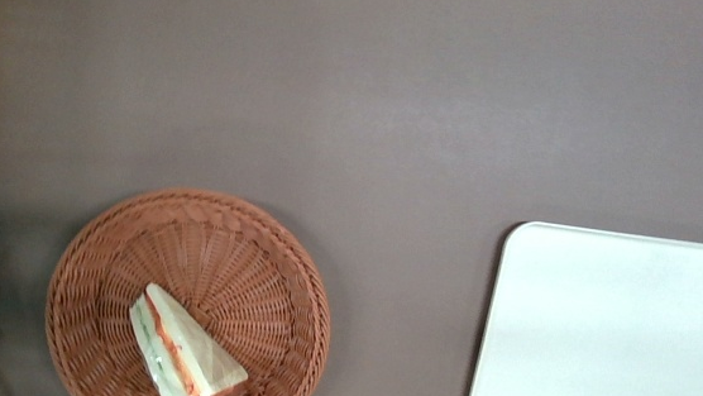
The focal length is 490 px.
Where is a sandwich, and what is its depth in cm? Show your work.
Location: (182, 356)
Edges: (151, 377), (201, 327)
Apparent span = sqrt((201 - 151)^2 + (377 - 327)^2) = 71 px
Actual span: about 7.1 cm
Distance = focal length * actual span / apparent span = 490 * 7.1 / 71 = 49.0 cm
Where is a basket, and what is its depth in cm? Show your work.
Location: (254, 297)
Edges: (46, 321), (329, 321)
Apparent span = 329 - 46 = 283 px
Actual span: about 28.9 cm
Distance = focal length * actual span / apparent span = 490 * 28.9 / 283 = 50.0 cm
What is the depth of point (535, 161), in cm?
54.0
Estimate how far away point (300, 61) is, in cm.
50.7
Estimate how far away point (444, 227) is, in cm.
55.2
